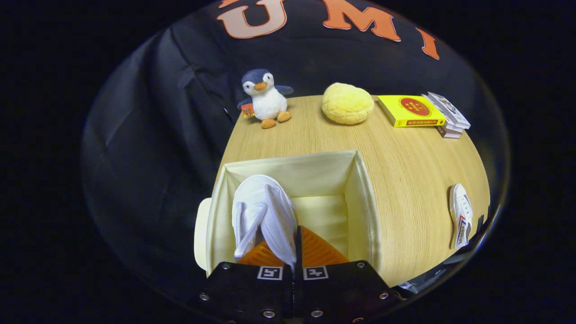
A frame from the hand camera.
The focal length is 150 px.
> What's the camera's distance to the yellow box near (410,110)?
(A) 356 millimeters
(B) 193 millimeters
A
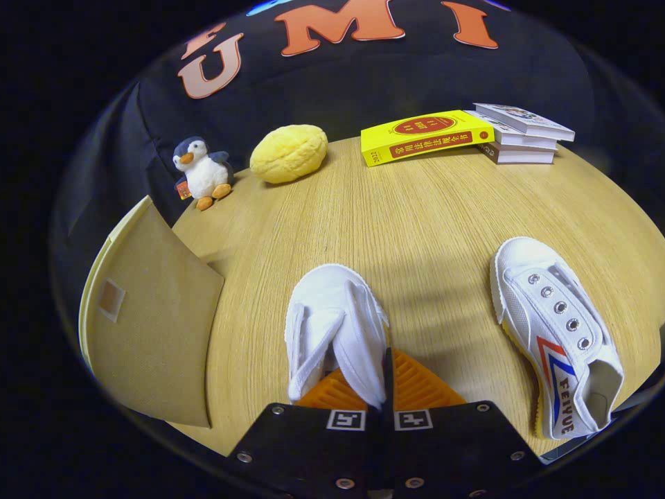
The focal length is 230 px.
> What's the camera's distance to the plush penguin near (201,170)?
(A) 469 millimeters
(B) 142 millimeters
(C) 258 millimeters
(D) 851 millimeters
A
